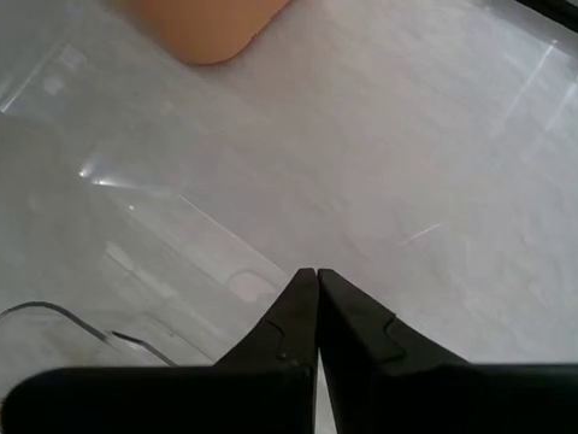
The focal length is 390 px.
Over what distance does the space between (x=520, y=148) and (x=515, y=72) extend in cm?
5.9

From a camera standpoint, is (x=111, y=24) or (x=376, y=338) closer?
(x=376, y=338)

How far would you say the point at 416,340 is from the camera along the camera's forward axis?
6.6cm

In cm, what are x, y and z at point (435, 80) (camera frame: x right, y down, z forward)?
(11.4, -10.6, 30.5)

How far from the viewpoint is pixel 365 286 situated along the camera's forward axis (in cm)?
29.0

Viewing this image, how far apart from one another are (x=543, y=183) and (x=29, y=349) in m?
0.412

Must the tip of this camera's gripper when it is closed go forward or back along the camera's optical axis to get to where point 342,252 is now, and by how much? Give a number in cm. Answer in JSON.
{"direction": "forward", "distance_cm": 18.8}

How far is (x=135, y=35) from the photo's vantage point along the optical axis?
0.328 m

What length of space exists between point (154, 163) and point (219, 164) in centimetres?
5.3

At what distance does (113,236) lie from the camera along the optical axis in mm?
302

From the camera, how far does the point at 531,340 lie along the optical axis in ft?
0.921

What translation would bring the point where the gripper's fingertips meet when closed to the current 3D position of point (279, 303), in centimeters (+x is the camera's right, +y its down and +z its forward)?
(-1.0, -0.1, -2.7)

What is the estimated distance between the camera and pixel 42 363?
0.289 meters

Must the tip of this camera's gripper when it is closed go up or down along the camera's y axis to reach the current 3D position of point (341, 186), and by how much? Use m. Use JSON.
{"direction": "up", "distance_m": 0.042}

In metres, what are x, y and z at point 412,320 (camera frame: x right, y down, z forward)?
(0.090, 0.075, 0.285)

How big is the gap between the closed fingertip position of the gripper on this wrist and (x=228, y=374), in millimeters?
76

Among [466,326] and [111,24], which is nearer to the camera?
[466,326]

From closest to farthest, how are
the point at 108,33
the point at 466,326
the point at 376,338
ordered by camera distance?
1. the point at 376,338
2. the point at 466,326
3. the point at 108,33

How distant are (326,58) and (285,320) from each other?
0.282m

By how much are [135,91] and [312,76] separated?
147 mm

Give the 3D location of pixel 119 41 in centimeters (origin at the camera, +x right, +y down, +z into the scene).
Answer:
(-14.5, -15.0, 32.9)

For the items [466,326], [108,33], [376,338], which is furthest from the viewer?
[108,33]

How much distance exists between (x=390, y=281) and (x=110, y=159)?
0.241m

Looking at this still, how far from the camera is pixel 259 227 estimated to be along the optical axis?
29.9 cm

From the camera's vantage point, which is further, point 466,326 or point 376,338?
point 466,326

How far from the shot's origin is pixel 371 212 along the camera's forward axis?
11.84 inches

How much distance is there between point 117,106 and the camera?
0.319 m
